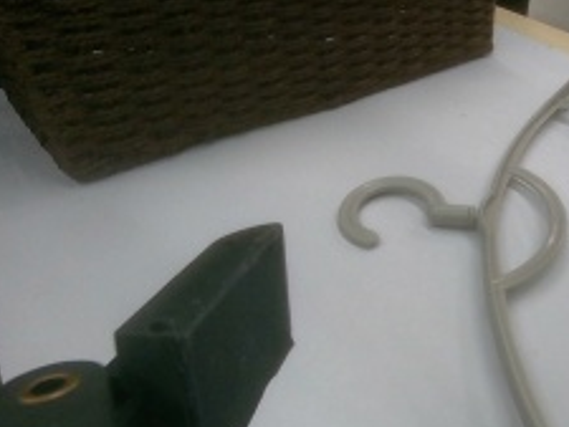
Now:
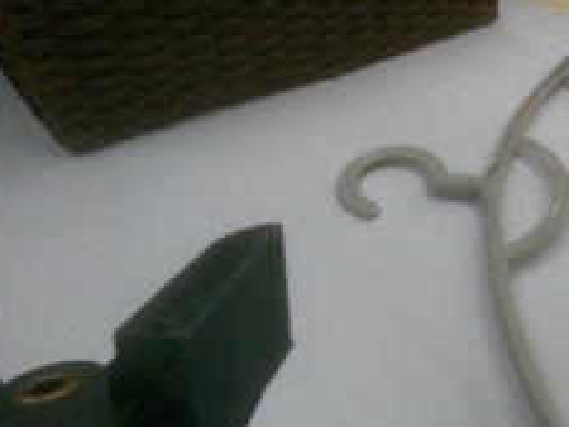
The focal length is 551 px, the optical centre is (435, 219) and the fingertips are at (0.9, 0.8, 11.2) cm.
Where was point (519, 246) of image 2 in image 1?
[516, 276]
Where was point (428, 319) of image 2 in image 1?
[428, 348]
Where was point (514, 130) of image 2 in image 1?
[510, 161]
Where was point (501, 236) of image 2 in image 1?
[499, 266]
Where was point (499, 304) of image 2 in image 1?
[497, 333]
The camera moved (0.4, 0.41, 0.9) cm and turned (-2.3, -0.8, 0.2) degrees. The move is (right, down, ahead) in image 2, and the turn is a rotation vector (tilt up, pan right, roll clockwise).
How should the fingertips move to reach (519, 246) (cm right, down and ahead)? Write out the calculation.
Same point in image 1: (516, 276)
Lens distortion: small
Without the rotation = (516, 276) rotated by (2.3, 0.8, -0.2) degrees = (524, 254)
Parallax in y = 254 - 246 = 8 px, too small to triangulate
Depth ≈ 27.6 cm
Right of the camera = (x - centre x) × depth / focal length = (519 - 435) × 27.6 / 551 = 4.2 cm
Down from the camera = (y - centre y) × depth / focal length = (246 - 219) × 27.6 / 551 = 1.4 cm
Offset = (right, down, depth) - fingertips = (4.2, 1.4, 27.6) - (0.9, 0.8, 11.2) = (3.3, 0.6, 16.4) cm
Between the fingers? no
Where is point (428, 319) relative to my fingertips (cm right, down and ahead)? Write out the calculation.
Same point in image 1: (428, 348)
Lens distortion: small
Without the rotation = (428, 348) rotated by (2.3, 0.8, -0.2) degrees = (436, 325)
Parallax in x = 436 - 428 = 8 px, too small to triangulate
Depth ≈ 25.2 cm
Right of the camera = (x - centre x) × depth / focal length = (428 - 435) × 25.2 / 551 = -0.3 cm
Down from the camera = (y - centre y) × depth / focal length = (319 - 219) × 25.2 / 551 = 4.6 cm
Offset = (right, down, depth) - fingertips = (-0.3, 4.6, 25.2) - (0.9, 0.8, 11.2) = (-1.2, 3.8, 14.0) cm
Between the fingers? no
